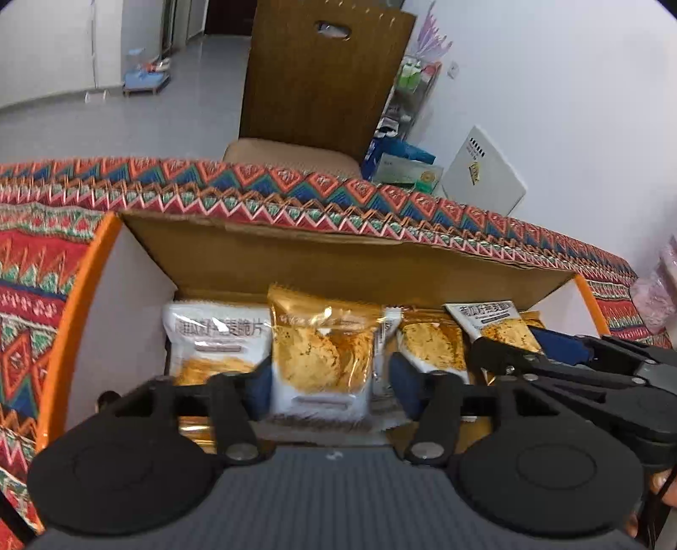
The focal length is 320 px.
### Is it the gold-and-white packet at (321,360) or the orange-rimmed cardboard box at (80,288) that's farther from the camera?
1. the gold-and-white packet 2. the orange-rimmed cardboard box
1.

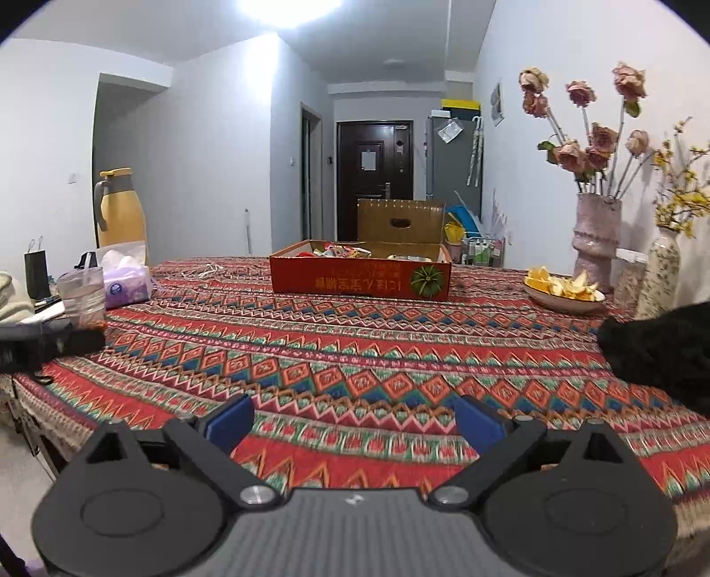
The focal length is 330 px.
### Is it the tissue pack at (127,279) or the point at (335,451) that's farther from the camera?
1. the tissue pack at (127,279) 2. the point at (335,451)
1.

